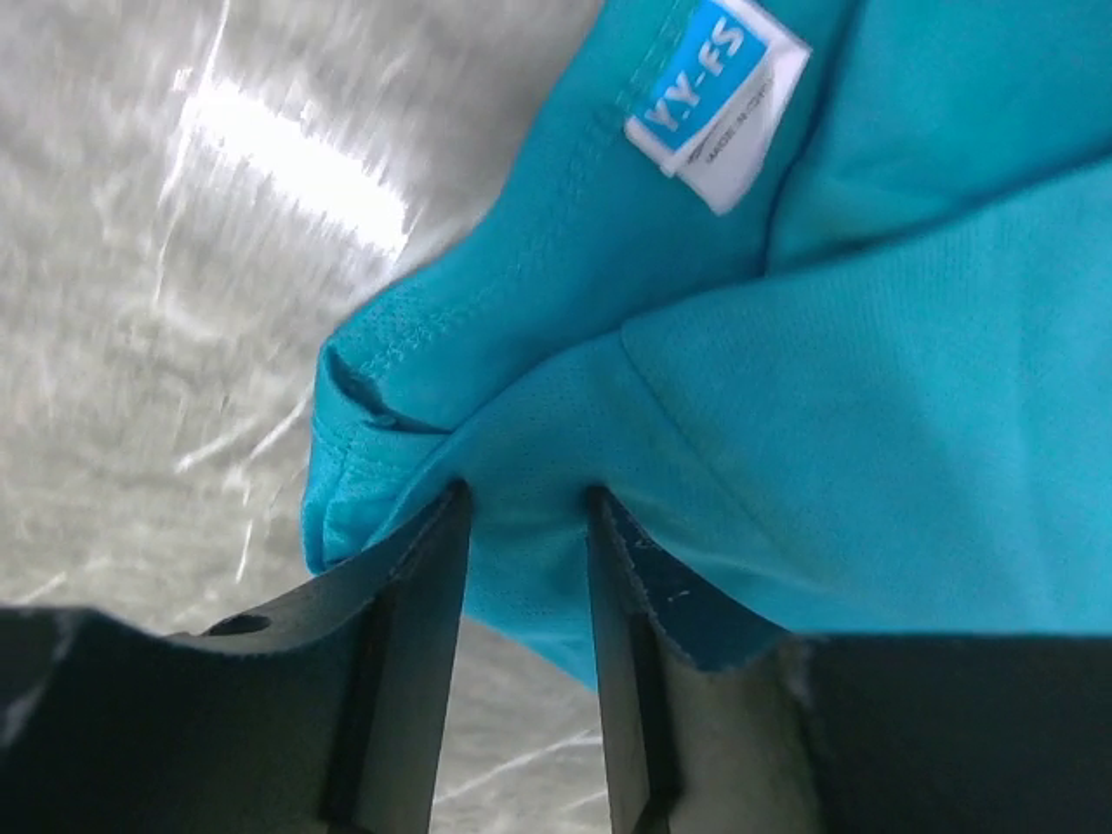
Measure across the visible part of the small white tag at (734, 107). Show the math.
Physical size ~ 2.1 cm
Edge pixels: (668, 66), (774, 133)
Size in pixels = sqrt((774 - 668)**2 + (133 - 66)**2) = 125 px
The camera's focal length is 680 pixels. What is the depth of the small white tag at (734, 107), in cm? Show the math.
Distance = focal length * physical size / size in pixels = 680 * 2.1 / 125 = 11.4 cm
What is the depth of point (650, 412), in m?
0.138
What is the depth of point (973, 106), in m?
0.110
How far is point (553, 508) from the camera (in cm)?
14.8
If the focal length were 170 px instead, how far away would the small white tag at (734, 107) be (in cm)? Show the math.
Distance = focal length * physical size / size in pixels = 170 * 2.1 / 125 = 2.9 cm
